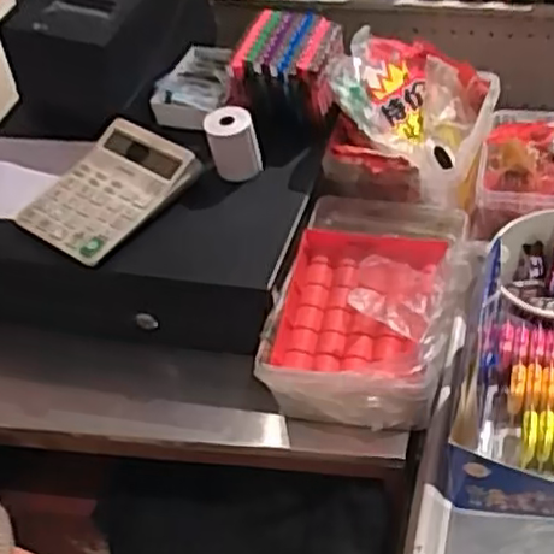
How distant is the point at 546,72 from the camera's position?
110.5cm

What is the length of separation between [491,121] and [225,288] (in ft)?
1.235

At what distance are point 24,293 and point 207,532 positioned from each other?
336 millimetres

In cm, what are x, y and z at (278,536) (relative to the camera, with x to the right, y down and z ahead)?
(-0.1, 30.1, 89.8)

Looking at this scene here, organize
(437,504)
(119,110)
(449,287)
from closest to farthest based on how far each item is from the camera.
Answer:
(437,504), (449,287), (119,110)

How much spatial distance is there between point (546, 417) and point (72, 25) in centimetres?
67.7

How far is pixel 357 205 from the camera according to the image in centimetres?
89.3

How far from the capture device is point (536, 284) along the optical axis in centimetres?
81.2

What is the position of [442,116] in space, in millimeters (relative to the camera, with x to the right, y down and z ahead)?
(189, -178, 915)

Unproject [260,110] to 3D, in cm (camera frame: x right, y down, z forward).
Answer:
(-1.1, -17.9, 94.6)

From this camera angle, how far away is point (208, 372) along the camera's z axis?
91.3 centimetres

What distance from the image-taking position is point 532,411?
2.141 ft

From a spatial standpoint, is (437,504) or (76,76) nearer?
(437,504)

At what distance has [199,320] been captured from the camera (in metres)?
0.874

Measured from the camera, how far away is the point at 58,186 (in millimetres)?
941

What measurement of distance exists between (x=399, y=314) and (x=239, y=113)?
11.28 inches

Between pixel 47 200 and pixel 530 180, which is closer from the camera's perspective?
pixel 530 180

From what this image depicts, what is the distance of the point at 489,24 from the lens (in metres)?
1.079

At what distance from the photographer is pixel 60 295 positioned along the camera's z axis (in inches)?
36.70

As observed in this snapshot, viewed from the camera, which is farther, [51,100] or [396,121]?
[51,100]

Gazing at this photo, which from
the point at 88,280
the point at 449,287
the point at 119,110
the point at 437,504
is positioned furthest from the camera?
the point at 119,110

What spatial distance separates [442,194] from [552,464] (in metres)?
0.337

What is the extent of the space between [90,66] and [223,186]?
0.200 m
